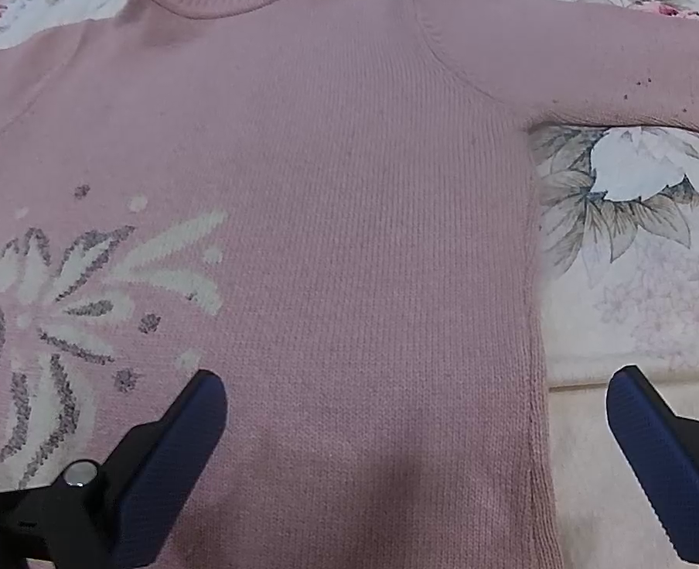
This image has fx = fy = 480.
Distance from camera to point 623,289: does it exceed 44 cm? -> No.
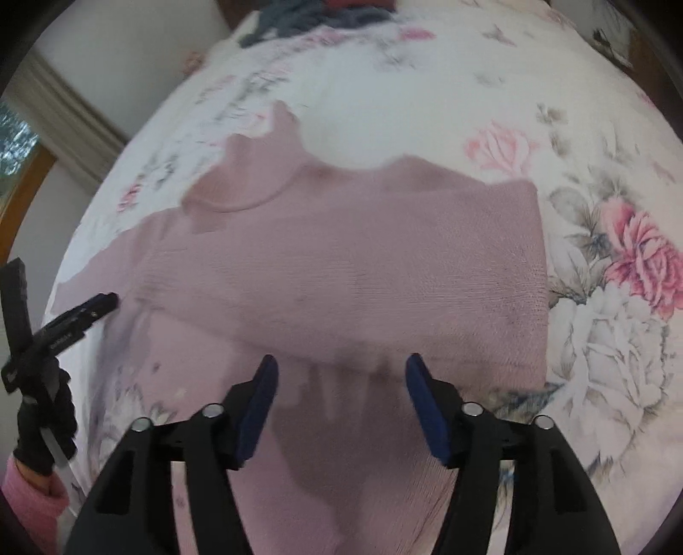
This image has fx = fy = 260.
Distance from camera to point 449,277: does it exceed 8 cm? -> Yes.
